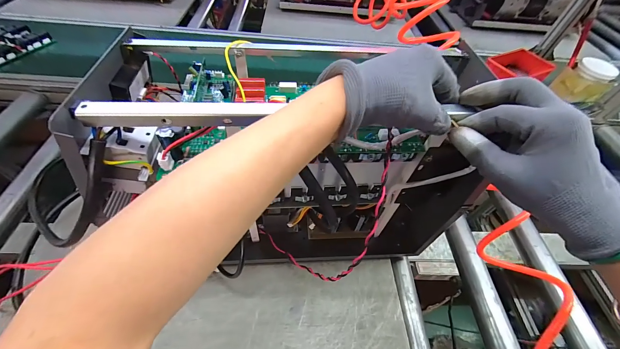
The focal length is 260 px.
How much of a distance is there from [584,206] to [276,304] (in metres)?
0.38

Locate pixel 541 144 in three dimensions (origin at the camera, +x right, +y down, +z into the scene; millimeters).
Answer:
(178, -23, 201)

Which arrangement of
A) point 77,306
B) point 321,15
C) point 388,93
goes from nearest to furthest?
point 77,306 < point 388,93 < point 321,15

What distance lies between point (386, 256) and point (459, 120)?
0.966 ft

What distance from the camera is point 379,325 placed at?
0.41 m

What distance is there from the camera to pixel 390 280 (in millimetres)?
447

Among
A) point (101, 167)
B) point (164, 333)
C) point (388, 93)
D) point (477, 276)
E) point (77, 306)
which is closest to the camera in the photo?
point (77, 306)

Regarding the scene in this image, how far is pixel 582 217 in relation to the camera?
19.5cm

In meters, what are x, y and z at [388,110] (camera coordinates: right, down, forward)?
(0.061, -0.050, 0.206)

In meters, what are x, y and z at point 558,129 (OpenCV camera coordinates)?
(0.183, -0.033, 0.193)

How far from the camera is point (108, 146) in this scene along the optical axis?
9.50 inches

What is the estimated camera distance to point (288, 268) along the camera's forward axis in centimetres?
44.9

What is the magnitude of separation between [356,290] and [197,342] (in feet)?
0.82

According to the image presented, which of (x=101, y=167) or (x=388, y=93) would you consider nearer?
(x=388, y=93)

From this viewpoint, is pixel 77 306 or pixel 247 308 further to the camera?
pixel 247 308

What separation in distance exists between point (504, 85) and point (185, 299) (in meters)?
0.30

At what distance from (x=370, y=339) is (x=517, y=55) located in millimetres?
1098

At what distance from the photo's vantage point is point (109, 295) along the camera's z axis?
12.4 centimetres

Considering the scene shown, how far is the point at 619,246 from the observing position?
18.4 centimetres

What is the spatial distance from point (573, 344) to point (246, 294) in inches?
21.82

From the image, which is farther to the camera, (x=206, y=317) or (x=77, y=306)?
(x=206, y=317)

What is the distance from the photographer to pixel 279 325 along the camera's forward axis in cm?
39.6

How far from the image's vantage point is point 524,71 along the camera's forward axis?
92.2cm
